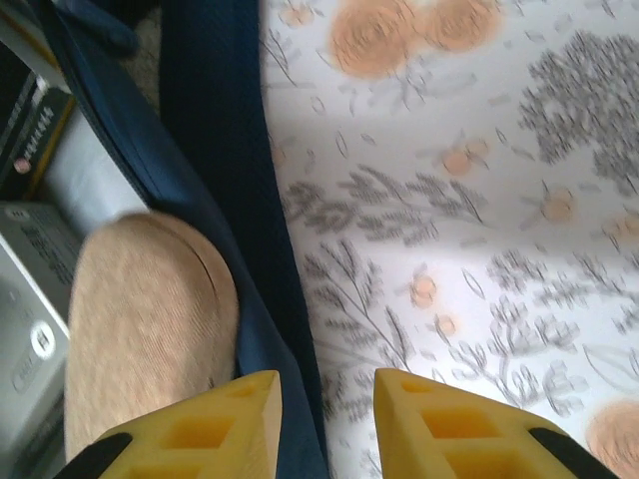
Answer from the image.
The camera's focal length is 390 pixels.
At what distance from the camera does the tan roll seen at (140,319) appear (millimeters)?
120
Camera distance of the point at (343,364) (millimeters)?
190
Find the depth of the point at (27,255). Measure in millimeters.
162
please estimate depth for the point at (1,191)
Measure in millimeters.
182
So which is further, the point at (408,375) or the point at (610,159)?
point at (610,159)
